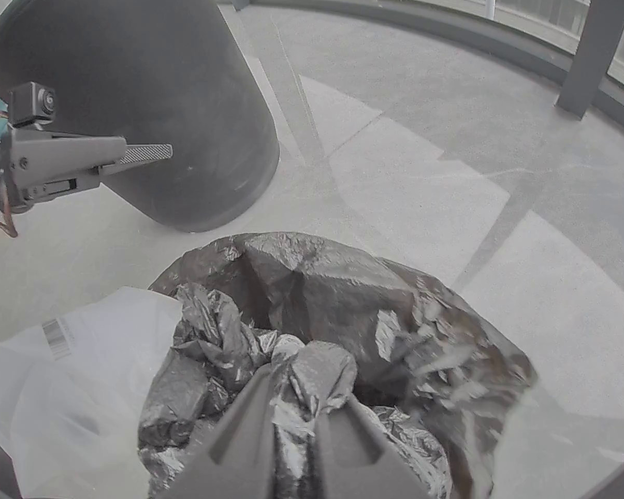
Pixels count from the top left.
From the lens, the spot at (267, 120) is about 43 centimetres away.
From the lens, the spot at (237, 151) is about 39 centimetres away.
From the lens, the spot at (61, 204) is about 77 centimetres away.
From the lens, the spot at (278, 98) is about 62 centimetres away.
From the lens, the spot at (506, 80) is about 45 centimetres away.
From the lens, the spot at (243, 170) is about 42 centimetres away.
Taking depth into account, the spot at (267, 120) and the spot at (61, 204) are 95 centimetres apart.
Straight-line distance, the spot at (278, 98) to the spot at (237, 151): 34 centimetres.
